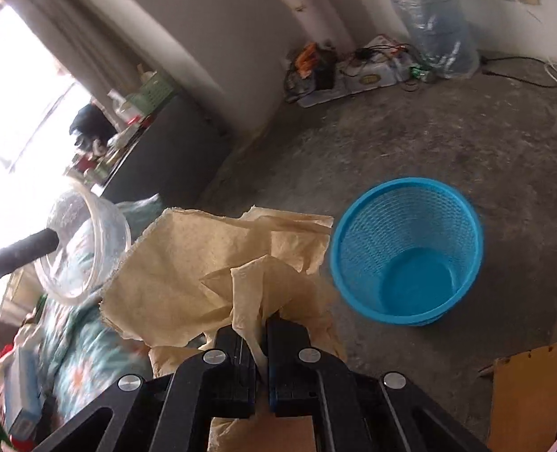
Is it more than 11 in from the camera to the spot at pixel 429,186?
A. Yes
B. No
A. Yes
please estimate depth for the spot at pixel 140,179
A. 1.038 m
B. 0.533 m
A. 1.038 m
